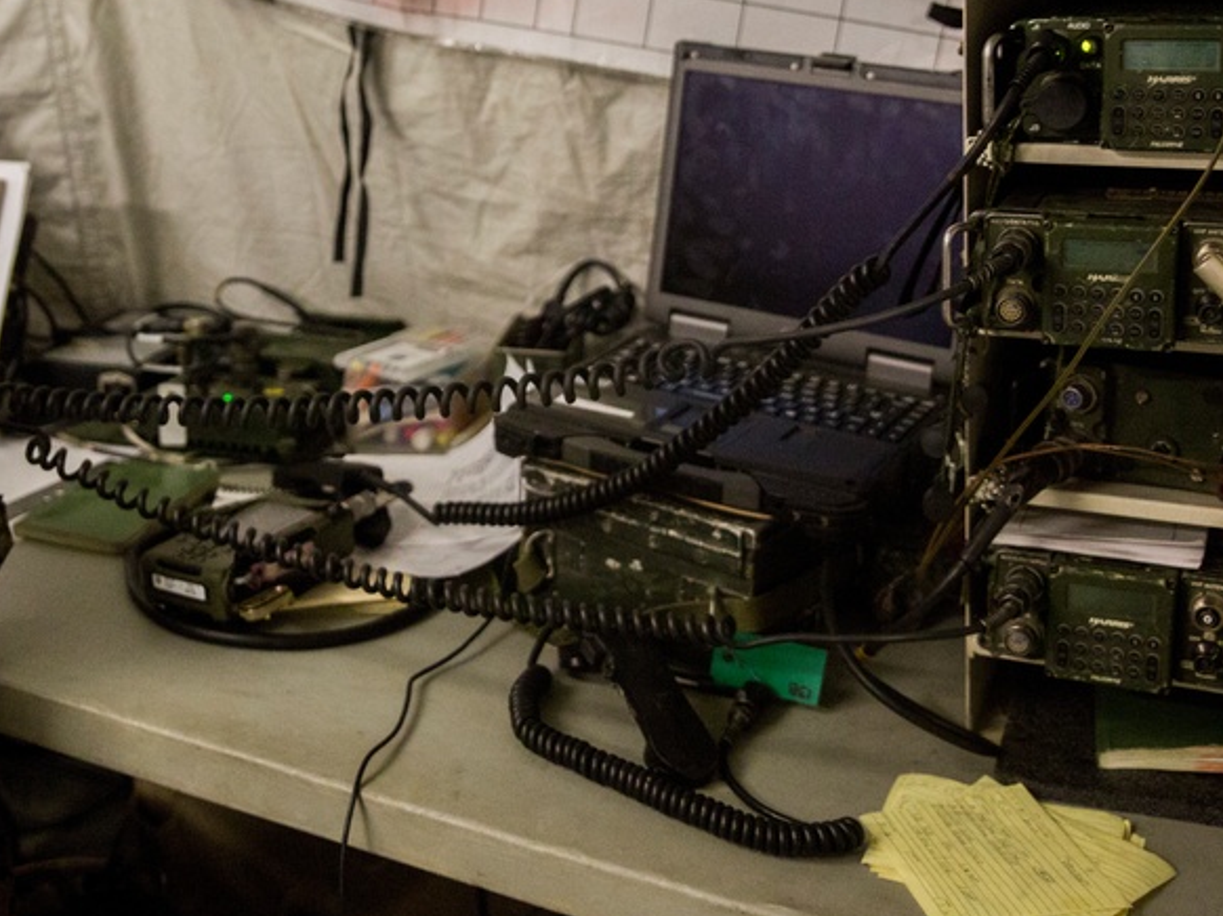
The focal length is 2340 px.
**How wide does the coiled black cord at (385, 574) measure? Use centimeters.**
Around 1.9 centimeters.

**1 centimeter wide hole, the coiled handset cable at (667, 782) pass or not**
No.

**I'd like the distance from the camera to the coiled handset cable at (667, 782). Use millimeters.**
Around 1509 millimeters.

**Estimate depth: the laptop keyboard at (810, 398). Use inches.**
Around 72.0 inches.

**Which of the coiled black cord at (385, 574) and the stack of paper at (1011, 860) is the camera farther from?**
The coiled black cord.

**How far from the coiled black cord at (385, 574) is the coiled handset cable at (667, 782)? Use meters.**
Around 0.294 meters.

